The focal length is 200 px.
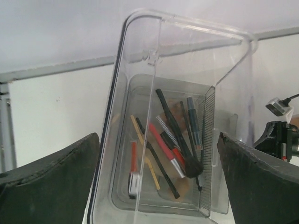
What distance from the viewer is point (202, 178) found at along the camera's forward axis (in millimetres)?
378

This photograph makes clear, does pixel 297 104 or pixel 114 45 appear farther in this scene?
pixel 297 104

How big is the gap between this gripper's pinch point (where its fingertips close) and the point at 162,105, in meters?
0.273

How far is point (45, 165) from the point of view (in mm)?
88

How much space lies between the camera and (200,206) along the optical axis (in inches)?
14.88

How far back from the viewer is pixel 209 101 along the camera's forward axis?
421 mm

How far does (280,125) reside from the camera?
17.36 inches

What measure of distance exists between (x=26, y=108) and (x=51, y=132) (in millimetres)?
87

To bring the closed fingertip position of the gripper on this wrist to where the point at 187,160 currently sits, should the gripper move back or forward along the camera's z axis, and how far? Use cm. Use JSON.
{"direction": "forward", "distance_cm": 23.6}

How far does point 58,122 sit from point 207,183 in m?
0.374

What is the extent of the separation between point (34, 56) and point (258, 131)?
0.619 meters

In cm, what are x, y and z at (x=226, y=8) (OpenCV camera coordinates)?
(19.1, -25.7, 48.9)

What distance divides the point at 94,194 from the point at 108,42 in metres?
0.420

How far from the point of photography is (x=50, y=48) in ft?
1.596

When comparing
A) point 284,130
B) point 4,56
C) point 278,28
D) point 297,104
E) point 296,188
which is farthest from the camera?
point 278,28

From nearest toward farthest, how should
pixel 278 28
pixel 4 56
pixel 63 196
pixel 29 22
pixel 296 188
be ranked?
pixel 296 188, pixel 63 196, pixel 29 22, pixel 4 56, pixel 278 28

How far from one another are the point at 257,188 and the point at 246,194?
0.014m

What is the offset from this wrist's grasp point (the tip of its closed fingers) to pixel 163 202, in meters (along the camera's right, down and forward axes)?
(0.020, 0.154, 0.230)

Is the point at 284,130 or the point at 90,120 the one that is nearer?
the point at 284,130

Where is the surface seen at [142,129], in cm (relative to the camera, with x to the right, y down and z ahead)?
(-1.3, 3.4, 40.3)

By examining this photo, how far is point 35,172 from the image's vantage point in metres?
0.081

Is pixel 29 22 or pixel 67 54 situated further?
pixel 67 54

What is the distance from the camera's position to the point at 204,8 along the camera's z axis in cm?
47.1

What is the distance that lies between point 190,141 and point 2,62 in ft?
1.550

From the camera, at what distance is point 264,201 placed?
80 mm

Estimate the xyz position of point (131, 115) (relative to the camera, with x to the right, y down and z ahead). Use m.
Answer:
(-0.035, 0.007, 0.404)

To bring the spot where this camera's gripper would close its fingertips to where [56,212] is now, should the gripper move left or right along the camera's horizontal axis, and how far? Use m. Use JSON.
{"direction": "left", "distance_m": 0.048}
